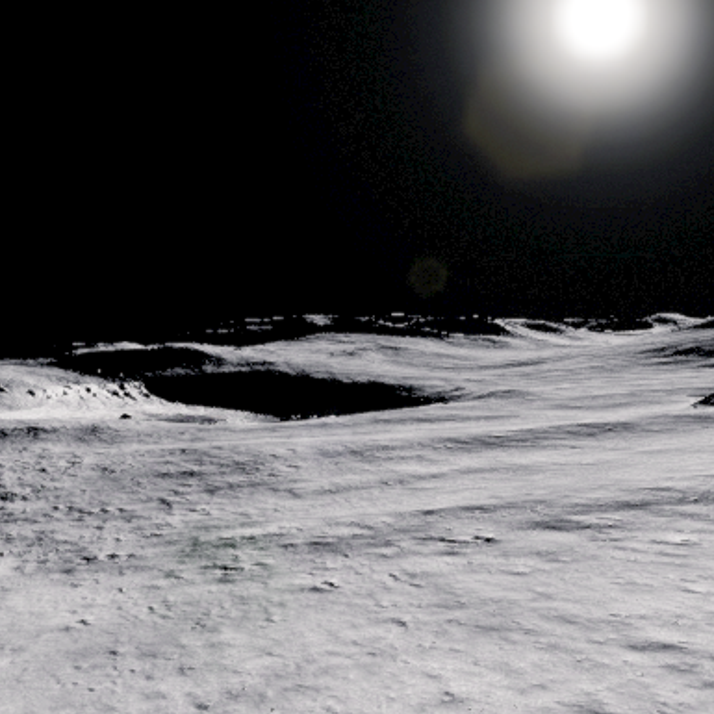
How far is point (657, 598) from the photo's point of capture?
12.7 metres

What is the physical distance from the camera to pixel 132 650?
14087 mm

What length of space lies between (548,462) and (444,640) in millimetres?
30567

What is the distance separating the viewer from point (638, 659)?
33.1 ft

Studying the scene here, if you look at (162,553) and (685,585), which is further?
(162,553)

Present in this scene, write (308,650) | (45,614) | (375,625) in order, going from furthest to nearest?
(45,614)
(375,625)
(308,650)

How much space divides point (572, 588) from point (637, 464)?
2186 centimetres

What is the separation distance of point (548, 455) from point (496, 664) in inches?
1400

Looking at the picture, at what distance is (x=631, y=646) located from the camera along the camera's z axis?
1059 cm

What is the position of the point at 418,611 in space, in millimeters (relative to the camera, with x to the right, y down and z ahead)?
(1469, 5975, 13863)

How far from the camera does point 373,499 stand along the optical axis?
3212 centimetres

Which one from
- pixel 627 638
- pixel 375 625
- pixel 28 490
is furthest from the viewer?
pixel 28 490

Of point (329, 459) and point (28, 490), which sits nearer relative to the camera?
point (28, 490)

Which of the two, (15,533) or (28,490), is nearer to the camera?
(15,533)

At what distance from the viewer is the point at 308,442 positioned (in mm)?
61140

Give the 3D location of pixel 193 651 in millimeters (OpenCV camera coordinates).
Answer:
(-3546, 6547, 13365)

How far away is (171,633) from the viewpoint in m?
14.9

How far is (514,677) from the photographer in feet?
32.9

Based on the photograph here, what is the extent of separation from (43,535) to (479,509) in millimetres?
22708

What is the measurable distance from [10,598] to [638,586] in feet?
67.0

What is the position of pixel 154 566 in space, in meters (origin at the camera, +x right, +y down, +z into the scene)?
(-7.56, 8.01, 22.96)

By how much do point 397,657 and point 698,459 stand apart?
2727cm

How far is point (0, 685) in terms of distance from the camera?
13.2m
